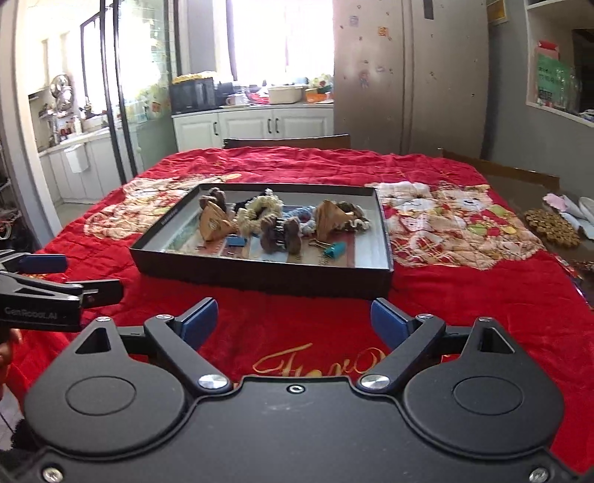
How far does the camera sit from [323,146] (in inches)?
35.63

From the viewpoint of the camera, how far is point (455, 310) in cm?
25.2

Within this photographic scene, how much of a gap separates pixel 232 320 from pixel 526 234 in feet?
1.553

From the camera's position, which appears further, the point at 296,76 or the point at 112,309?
the point at 296,76

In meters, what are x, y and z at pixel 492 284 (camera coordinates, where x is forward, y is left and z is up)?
(0.278, -0.245, -0.062)

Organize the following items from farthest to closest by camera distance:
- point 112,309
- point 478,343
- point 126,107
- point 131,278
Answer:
point 126,107 > point 131,278 > point 112,309 > point 478,343

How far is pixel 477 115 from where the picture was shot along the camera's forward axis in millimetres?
1209

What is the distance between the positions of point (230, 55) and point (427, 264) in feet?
8.296

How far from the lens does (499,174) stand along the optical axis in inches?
28.31

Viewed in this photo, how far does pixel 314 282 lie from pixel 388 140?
4.530 ft

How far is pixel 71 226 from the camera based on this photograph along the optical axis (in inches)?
17.42

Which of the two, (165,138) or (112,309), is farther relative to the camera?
(165,138)

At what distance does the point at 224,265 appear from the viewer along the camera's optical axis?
0.289m

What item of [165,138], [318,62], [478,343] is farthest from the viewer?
[165,138]

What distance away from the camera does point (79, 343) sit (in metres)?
0.059

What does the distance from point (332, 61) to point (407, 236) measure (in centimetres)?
131.7

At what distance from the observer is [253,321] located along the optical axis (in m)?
0.261

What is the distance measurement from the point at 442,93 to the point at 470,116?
8.21 inches

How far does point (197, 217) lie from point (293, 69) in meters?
2.114

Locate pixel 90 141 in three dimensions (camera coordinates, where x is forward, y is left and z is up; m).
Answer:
(2.102, 2.069, 0.931)

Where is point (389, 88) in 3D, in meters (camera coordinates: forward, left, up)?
(1.284, -0.509, 0.785)

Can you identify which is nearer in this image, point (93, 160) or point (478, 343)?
point (478, 343)

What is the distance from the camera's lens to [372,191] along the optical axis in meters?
0.436
